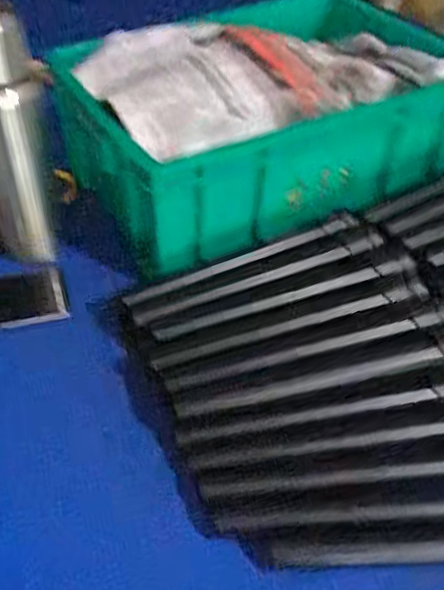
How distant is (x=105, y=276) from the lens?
0.60 meters

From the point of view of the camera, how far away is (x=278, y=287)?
0.55 meters

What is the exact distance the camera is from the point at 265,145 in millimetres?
549

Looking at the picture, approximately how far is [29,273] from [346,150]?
0.34 m

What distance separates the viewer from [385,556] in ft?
1.32

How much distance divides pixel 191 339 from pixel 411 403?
0.18m

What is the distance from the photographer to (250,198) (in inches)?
23.55

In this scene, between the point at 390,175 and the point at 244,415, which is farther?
the point at 390,175

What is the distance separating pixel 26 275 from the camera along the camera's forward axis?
0.62m

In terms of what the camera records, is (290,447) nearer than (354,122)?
Yes

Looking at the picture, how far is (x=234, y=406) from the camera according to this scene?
0.47 meters

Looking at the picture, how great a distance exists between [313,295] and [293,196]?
0.398 feet

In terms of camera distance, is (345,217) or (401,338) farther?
(345,217)

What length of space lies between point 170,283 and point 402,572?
0.30 m

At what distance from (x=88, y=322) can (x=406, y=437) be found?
290 millimetres

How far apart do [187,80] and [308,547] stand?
0.43 m

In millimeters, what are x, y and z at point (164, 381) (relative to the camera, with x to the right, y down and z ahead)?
(-47, 71, 490)

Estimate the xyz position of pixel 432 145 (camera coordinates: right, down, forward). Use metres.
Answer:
(0.223, -0.157, 0.690)

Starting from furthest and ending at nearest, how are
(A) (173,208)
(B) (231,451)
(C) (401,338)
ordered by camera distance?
(A) (173,208) → (C) (401,338) → (B) (231,451)

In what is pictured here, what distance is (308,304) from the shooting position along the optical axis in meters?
0.54

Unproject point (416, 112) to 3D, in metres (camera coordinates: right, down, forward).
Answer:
(0.190, -0.178, 0.641)

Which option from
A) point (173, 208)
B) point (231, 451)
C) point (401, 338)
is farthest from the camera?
point (173, 208)

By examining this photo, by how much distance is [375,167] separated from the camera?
665 mm
